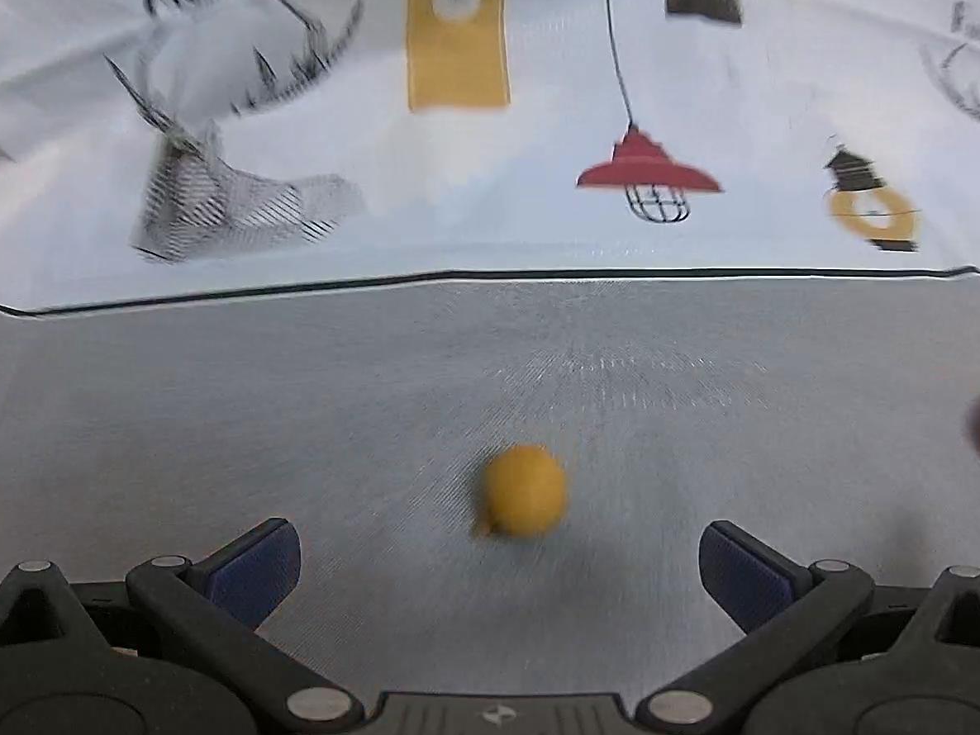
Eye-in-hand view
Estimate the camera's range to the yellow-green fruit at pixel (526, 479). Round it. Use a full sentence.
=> The z-distance from the camera to the yellow-green fruit at pixel (526, 479) is 19 centimetres.
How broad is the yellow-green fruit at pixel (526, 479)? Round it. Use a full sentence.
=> The width across the yellow-green fruit at pixel (526, 479) works out to 3 centimetres.
